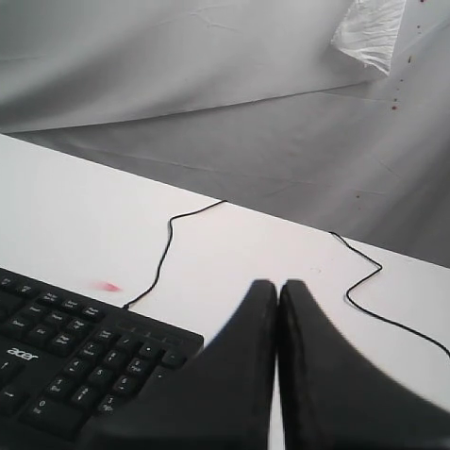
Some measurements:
Pointing the fingers straight at the keyboard at (61,358) calls for a shift of 15.2cm to the left and 14.7cm down.
